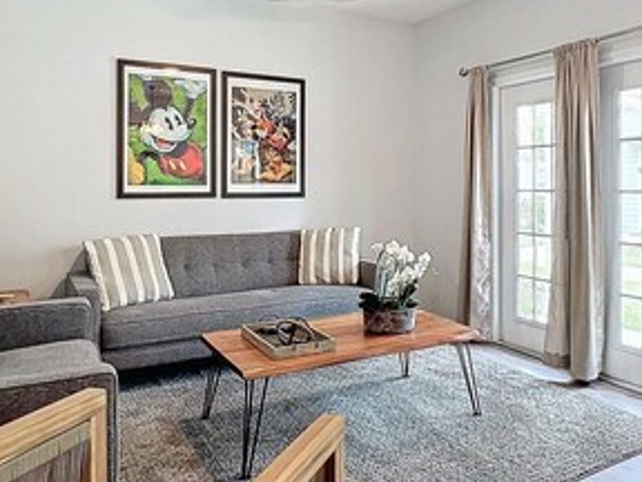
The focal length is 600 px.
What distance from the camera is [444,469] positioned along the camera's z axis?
2.56 metres

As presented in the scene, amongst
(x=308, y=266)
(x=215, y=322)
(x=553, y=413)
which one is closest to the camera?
(x=553, y=413)

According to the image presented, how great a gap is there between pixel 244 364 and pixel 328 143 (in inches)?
110

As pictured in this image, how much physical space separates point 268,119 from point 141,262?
1.46m

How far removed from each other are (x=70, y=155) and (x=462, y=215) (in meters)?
2.85

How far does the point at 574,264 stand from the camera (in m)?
3.52

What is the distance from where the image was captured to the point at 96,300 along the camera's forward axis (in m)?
3.82

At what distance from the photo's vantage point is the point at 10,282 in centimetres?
428

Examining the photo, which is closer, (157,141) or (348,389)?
(348,389)

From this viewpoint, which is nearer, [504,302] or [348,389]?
[348,389]

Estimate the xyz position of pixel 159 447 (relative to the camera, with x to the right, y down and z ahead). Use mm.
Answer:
(-694, 916, 2979)

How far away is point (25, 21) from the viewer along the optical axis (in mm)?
4189

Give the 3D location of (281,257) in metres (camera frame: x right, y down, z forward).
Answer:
(-0.26, 0.10, 4.73)

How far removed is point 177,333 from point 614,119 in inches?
117

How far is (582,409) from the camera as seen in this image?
308cm

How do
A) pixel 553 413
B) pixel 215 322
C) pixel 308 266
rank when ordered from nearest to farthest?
pixel 553 413 → pixel 215 322 → pixel 308 266

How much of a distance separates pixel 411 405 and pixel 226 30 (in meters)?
3.10

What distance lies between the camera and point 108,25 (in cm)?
438

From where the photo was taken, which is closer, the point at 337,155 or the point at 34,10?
the point at 34,10

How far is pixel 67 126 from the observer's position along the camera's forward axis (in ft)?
14.3

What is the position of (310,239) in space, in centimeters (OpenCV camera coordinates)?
(-4, -3, 472)

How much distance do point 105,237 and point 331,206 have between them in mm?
1711

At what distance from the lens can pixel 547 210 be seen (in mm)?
4020
